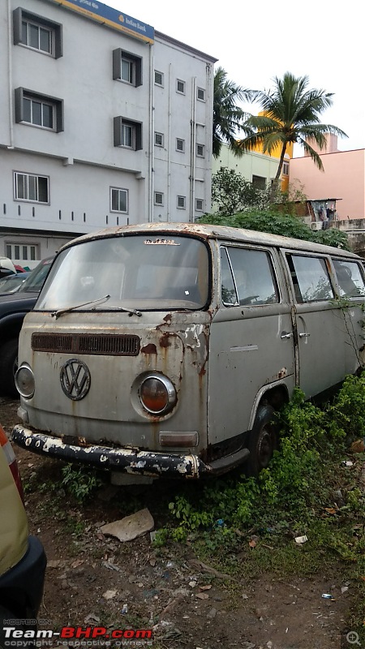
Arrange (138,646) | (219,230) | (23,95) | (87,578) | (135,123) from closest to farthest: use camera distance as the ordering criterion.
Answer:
(138,646)
(87,578)
(219,230)
(23,95)
(135,123)

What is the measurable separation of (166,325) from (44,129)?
843 inches

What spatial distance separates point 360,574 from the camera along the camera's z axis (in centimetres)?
318

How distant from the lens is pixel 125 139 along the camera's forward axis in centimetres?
2567

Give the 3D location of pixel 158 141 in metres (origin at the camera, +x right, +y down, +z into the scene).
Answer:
(-1.21, -9.28, 27.03)

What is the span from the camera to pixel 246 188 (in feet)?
96.6

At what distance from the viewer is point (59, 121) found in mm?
22766

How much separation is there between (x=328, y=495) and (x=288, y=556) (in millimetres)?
923

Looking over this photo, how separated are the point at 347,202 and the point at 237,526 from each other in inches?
1628

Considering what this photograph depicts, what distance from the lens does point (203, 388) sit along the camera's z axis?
329cm

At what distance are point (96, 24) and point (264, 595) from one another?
85.4ft

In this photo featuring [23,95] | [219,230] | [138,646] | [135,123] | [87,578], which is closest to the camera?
[138,646]

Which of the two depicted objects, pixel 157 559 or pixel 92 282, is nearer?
pixel 157 559

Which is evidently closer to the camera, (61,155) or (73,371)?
(73,371)

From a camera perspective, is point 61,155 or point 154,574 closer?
point 154,574

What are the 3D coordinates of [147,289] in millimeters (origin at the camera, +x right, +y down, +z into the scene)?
(-245, -245, 3701)

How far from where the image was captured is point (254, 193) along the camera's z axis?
29.0m

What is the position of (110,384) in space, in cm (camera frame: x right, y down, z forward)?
(-46, 38, 343)

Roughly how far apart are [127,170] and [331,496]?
23.6m

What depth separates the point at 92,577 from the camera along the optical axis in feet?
10.5

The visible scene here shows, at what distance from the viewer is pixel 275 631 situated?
2758mm

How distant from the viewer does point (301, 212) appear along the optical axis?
75.8 feet

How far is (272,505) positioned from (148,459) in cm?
117
